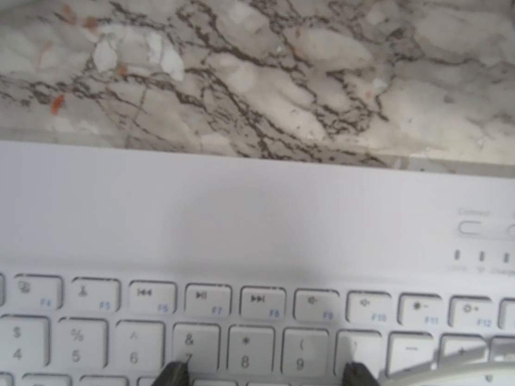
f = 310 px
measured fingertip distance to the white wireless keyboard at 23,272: 3.0 inches
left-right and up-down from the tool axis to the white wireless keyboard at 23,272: 2.8 inches to the left, 1.1 inches up
